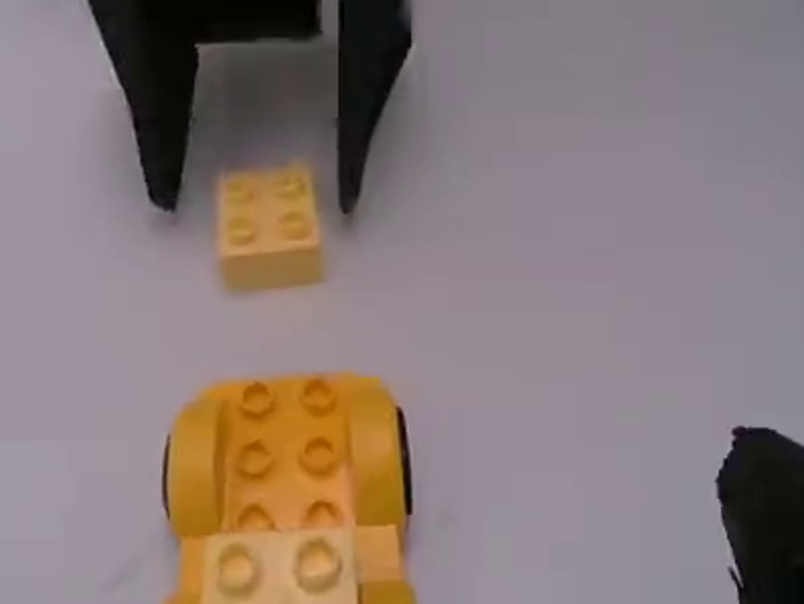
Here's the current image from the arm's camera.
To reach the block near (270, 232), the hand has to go left.
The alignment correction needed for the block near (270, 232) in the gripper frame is 0.022 meters left and 0.048 meters down.
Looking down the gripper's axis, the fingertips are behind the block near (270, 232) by 0.147 meters.
